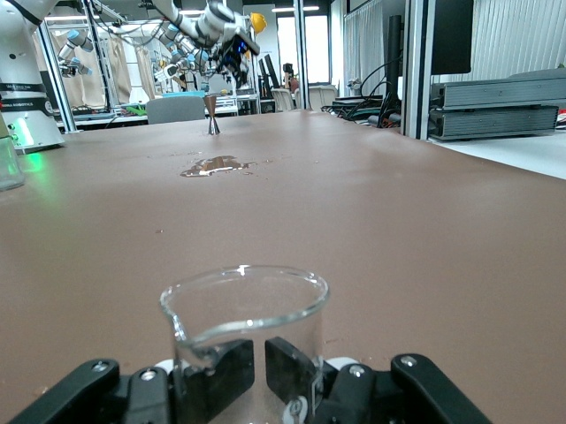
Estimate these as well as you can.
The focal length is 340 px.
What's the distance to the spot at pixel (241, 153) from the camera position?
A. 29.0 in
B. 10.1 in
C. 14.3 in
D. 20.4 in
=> A
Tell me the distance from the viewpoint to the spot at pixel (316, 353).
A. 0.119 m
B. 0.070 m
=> A
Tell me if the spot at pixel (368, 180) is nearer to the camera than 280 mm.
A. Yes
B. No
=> B
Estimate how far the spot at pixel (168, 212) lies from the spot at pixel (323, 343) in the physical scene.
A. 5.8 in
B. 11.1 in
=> B
